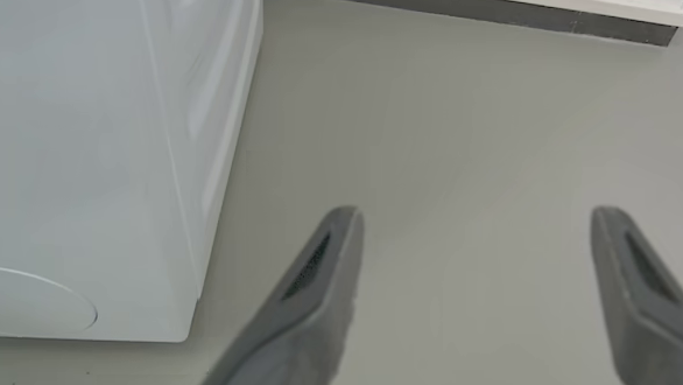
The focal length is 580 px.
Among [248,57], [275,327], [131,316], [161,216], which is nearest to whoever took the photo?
[275,327]

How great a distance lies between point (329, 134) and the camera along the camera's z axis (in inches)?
29.01

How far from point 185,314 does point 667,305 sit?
0.463m

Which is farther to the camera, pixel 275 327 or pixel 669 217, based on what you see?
pixel 669 217

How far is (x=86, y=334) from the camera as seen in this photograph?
0.510 m

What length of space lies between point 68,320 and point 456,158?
1.454 feet

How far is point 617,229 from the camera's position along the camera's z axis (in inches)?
3.73

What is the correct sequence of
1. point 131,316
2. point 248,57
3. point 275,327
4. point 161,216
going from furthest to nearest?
1. point 248,57
2. point 131,316
3. point 161,216
4. point 275,327

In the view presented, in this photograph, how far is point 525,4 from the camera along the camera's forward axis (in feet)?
2.920

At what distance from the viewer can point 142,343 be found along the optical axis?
54.8cm

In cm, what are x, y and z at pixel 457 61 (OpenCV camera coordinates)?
(17.3, -19.9, 85.2)

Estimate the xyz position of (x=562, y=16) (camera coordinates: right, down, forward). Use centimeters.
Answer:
(36.0, -29.2, 89.8)

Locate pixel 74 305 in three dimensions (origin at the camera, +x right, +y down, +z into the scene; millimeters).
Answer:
(-192, 83, 469)

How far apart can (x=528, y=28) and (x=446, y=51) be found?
17.2cm

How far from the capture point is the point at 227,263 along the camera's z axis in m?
0.611

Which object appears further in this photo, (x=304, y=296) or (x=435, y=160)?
(x=435, y=160)

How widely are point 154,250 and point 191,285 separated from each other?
0.318 feet

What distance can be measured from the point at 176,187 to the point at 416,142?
376 millimetres

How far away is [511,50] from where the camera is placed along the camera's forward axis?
0.878 meters

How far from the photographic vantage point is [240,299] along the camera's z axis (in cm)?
58.3

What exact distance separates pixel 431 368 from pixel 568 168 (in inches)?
13.51

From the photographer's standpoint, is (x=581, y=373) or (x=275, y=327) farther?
(x=581, y=373)

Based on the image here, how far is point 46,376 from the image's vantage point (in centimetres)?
52.6
